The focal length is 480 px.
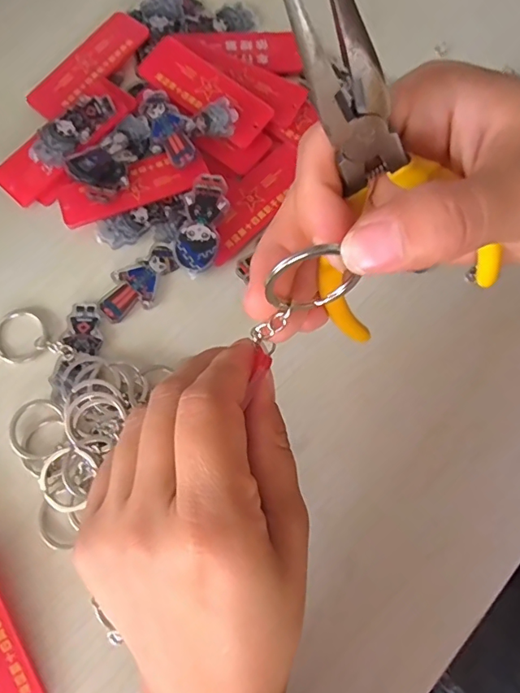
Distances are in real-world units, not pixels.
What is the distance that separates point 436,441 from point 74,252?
219mm

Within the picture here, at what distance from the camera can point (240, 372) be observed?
155 millimetres

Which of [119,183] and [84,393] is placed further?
[119,183]

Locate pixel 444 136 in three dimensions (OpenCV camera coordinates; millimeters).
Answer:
(52, -60, 141)

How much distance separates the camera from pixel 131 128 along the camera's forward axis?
0.281 metres

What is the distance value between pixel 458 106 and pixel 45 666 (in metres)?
0.268

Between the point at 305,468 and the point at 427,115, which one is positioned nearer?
the point at 427,115

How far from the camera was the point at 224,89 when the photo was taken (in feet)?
0.935

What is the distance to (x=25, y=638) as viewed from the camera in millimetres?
210

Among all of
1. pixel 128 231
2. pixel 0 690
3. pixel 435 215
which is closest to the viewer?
pixel 435 215

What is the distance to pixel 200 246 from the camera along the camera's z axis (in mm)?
261

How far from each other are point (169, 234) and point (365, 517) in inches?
7.16

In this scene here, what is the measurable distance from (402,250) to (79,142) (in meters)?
0.224

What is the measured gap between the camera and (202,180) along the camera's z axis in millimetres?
265

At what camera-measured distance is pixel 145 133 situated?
0.280 metres

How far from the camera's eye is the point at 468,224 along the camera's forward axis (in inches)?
4.86

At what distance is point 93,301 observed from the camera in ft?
0.850

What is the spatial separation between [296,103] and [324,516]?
0.233m

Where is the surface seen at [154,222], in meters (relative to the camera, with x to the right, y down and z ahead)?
(-0.059, -0.069, 0.270)

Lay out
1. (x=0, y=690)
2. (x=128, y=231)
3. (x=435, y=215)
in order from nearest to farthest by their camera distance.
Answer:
(x=435, y=215) < (x=0, y=690) < (x=128, y=231)

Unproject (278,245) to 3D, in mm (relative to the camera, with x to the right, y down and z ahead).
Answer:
(6, -31, 152)

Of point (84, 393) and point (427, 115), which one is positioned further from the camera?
point (84, 393)

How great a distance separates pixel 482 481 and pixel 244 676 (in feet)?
0.509
